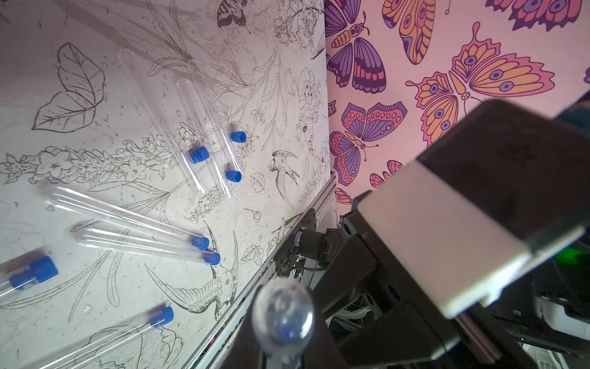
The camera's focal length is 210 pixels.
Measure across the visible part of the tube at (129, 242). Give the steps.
Physical size: about 15.2 cm
Opposite edges: (77, 235), (220, 256)
Size in pixels = sqrt((220 - 77)^2 + (256 - 235)^2) = 145 px
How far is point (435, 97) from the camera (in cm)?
52.1
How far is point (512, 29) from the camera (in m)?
0.416
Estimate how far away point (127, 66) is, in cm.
18.8
